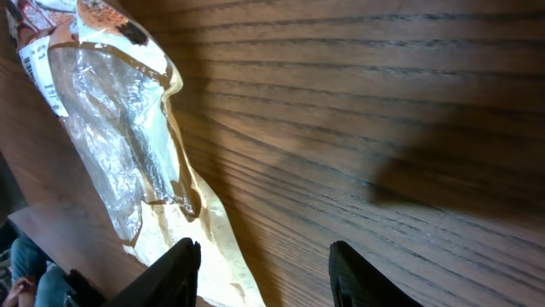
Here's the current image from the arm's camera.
(1) What's the along-axis gap between the gripper tips and the snack bag near (105, 75), in millimeters?
Solution: 54
(2) Operator check: the snack bag near (105, 75) left or right of TCP?
Solution: left
(3) How far is the snack bag near (105, 75) displaced vertically from the end effector's aim, in the end effector frame, in millimeters? Use signs: + is down.
Solution: -51
